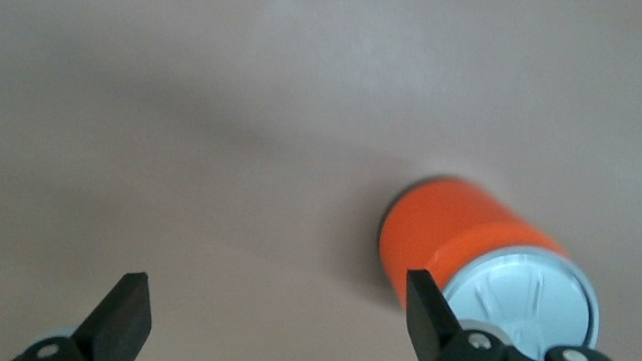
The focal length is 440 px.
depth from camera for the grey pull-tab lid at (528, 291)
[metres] 0.413
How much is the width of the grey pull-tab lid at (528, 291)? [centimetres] 9.1
